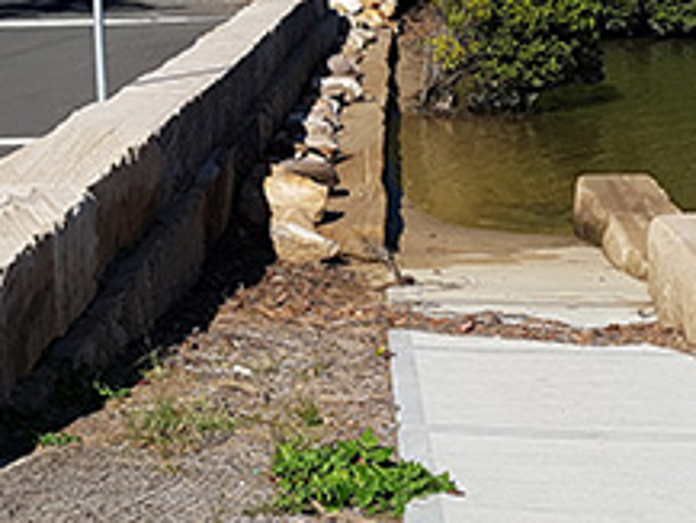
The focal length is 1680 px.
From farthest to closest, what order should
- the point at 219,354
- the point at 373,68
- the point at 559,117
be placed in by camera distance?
1. the point at 559,117
2. the point at 373,68
3. the point at 219,354

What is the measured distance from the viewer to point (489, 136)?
21.7 m

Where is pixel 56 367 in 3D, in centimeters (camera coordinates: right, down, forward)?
(-109, 40, 631)

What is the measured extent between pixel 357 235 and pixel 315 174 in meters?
0.80

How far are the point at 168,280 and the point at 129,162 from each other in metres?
0.79

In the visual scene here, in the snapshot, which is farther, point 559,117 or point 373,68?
point 559,117

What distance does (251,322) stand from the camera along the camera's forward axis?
331 inches

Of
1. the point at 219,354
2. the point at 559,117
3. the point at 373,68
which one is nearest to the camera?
the point at 219,354

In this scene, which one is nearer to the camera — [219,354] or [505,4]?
[219,354]

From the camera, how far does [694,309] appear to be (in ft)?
28.7

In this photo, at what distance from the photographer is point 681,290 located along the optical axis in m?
9.10

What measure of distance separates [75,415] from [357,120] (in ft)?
28.1

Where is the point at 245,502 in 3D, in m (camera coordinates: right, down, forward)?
(-0.32, 0.75, 5.25)

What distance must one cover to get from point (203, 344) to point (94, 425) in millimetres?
1663

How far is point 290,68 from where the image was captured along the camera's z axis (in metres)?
14.6

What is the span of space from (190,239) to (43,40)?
8.52 metres

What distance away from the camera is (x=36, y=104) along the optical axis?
40.5ft

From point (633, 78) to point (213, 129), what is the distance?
18095 mm

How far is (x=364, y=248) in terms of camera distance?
10.5m

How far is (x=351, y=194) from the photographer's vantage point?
38.0 feet

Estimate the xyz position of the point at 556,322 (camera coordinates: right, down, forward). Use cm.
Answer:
(120, 35, 965)

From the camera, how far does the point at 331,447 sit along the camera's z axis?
5822mm
